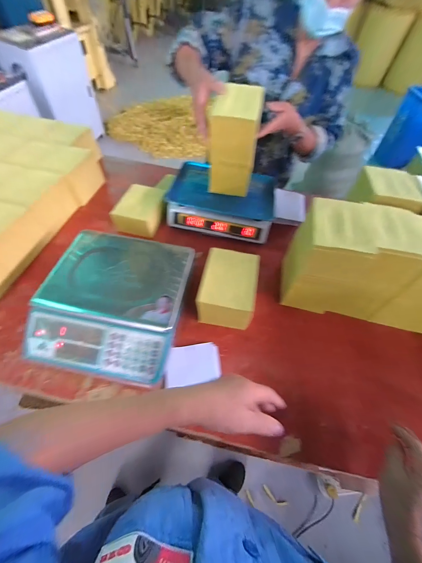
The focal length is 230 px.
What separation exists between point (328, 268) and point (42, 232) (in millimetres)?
763

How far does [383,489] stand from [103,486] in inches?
43.04

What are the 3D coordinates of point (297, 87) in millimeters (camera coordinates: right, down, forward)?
(284, -643, 763)

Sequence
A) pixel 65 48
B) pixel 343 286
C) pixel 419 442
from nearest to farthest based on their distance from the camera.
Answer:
pixel 419 442, pixel 343 286, pixel 65 48

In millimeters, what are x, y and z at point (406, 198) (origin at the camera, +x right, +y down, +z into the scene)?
(491, -208, 579)

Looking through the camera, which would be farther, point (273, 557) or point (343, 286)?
point (343, 286)

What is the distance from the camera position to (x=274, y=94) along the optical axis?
79.0cm

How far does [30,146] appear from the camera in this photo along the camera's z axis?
2.609 ft

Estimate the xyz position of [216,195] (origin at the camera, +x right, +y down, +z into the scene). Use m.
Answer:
(0.017, -0.271, 0.728)

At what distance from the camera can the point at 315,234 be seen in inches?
18.52

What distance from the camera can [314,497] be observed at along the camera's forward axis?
1.05 metres

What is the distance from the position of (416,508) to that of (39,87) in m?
2.86

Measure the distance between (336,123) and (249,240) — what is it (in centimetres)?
53.7

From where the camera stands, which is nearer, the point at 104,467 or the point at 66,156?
the point at 66,156

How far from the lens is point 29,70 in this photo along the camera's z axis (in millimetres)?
1708

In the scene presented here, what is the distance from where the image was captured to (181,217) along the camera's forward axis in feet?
2.35

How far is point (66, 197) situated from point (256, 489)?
1438 mm

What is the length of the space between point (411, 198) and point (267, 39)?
2.095 ft

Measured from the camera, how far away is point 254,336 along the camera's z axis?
56.3 cm

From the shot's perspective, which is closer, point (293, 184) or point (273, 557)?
point (273, 557)

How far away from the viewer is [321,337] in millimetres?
575

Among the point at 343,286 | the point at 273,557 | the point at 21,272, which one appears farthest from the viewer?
the point at 21,272

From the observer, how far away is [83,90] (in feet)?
6.95
